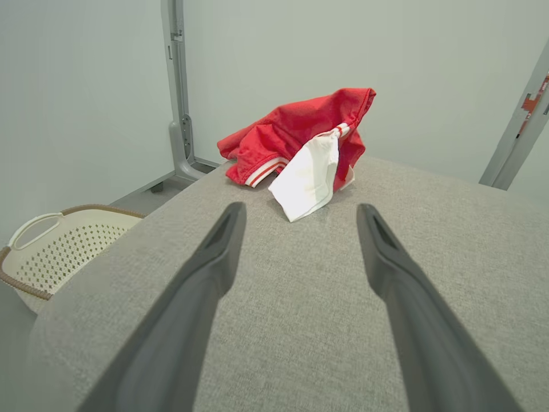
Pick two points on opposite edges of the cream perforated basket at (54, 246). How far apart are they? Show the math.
Actual size ≈ 24.2 cm
Opposite edges: (11, 286), (100, 205)
Size in the image = √((100 − 11)² + (286 − 205)²) = 120 px
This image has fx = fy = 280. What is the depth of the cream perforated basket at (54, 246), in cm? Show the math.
Depth = focal length × actual size ÷ size in the image = 280 × 24.2 ÷ 120 = 56.5 cm
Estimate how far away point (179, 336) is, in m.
0.061
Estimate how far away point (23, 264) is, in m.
0.544
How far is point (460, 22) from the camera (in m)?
0.623
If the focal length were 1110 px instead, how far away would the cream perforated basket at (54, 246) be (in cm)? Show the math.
Depth = focal length × actual size ÷ size in the image = 1110 × 24.2 ÷ 120 = 223.8 cm
